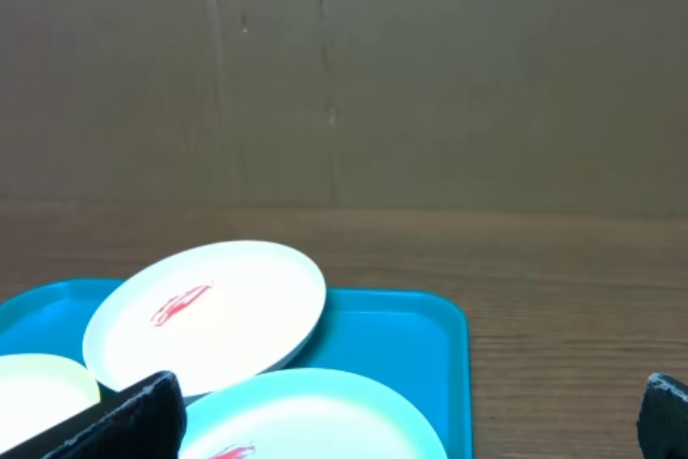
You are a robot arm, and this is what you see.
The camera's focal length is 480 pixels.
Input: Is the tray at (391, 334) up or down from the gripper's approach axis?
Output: Down.
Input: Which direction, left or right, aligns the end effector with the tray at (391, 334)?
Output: Left.
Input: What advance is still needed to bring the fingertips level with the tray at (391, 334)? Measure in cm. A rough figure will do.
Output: 25 cm.
